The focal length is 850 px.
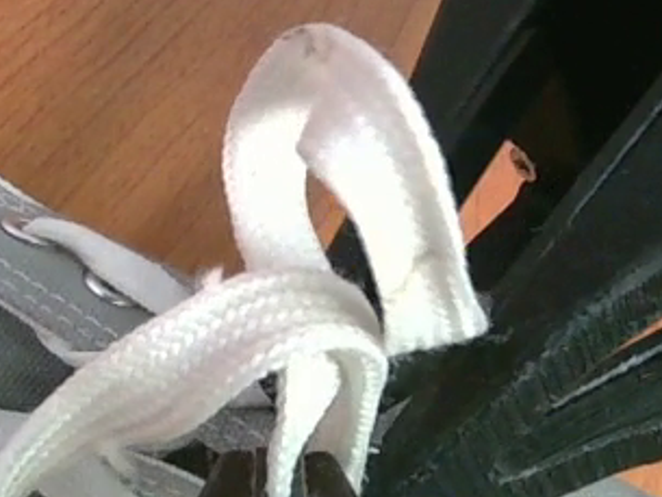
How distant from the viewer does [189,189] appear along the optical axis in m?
0.20

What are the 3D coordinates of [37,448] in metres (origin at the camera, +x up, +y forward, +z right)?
(-0.024, 0.101, -0.035)

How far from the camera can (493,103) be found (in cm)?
11.0

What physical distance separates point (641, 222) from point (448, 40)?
0.128 ft

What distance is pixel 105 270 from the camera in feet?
0.42

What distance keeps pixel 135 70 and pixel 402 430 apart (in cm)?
14.1

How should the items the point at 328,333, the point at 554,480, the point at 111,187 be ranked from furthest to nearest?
the point at 111,187, the point at 554,480, the point at 328,333

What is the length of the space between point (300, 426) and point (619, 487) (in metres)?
0.09

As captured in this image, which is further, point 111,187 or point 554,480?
point 111,187

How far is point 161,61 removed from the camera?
21.6 cm

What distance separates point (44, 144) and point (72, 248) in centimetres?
7.0

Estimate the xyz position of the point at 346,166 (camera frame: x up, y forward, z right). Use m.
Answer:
(0.008, 0.085, 0.001)

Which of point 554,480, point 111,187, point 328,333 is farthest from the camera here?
point 111,187

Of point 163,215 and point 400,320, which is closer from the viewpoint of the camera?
point 400,320

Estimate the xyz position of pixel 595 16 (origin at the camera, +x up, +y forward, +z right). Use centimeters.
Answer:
(3.1, 11.5, 3.6)

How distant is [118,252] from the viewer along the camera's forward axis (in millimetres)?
132

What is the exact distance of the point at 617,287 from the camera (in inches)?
3.58

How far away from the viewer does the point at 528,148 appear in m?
0.14

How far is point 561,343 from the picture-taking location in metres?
0.09

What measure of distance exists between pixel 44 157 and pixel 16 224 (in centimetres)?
6.4

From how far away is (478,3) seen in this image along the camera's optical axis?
0.377 ft

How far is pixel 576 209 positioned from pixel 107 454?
2.71 inches

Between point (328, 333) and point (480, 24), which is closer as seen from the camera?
point (328, 333)
